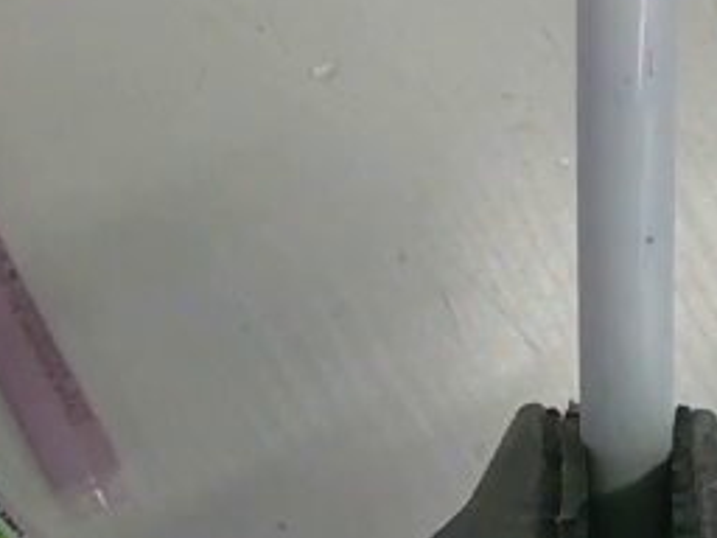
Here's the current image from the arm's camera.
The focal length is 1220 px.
The surface at (x=121, y=519) is how far from the camera, in inches? Just the number.

8.9

is the surface at (x=317, y=144) closer than 12 in to the camera
Answer yes or no.

yes

What is the depth value of the surface at (x=96, y=149), in inches? Just the number.

9.1

